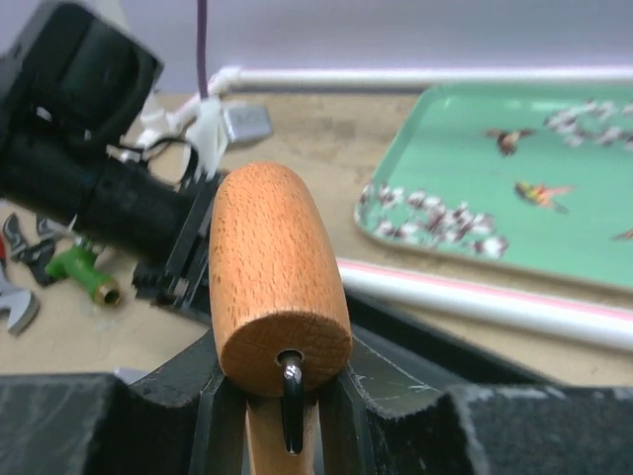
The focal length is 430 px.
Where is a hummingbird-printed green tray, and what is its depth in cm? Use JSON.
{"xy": [536, 177], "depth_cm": 40.9}
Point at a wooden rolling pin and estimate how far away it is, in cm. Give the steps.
Position in the image: (280, 312)
Edge pixels: (214, 329), (347, 307)
Apparent size = sqrt((347 - 214)^2 + (329 - 307)^2) = 135 px
Physical size ≈ 2.7 cm
Distance = focal length * physical size / apparent size = 430 * 2.7 / 135 = 8.6 cm
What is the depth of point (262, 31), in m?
0.663
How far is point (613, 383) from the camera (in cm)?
26.3
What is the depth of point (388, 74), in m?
0.602
